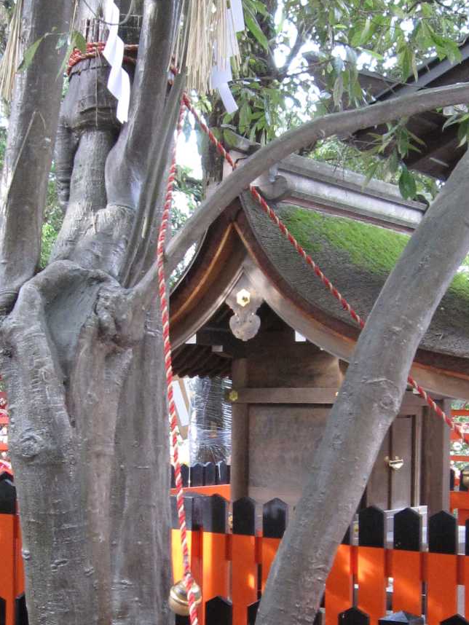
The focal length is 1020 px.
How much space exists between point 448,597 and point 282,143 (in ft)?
11.0

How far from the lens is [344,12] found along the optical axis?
5.27 m

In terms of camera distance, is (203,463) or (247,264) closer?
(247,264)

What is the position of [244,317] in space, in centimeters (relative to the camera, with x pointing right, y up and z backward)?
(5, -3, -507)

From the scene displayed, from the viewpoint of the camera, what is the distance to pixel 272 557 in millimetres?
5561

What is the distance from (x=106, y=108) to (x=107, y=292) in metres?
0.61

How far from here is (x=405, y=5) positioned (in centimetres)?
515

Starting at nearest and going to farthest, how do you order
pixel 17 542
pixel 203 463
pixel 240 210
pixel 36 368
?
pixel 36 368
pixel 240 210
pixel 17 542
pixel 203 463

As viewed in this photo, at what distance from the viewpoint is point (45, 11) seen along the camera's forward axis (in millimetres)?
2497

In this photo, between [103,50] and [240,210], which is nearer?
[103,50]

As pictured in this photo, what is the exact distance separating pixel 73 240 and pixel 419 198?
4.49 m

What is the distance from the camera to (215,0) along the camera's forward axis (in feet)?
8.34

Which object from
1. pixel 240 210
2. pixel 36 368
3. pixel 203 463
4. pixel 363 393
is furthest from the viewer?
pixel 203 463

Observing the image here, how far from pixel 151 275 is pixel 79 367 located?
298 mm

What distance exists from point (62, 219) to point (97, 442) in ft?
2.15

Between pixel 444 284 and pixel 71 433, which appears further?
pixel 444 284

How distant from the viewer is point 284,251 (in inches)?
201

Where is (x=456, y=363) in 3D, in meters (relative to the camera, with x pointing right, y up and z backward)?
(1.07, -0.25, -4.94)

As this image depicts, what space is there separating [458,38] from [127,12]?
3.19 m

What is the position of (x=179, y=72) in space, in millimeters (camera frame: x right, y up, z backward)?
(-135, 581, -2589)

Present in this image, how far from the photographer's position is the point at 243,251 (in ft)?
16.7

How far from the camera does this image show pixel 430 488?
6751mm

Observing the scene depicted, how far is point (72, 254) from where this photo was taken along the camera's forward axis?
2630mm
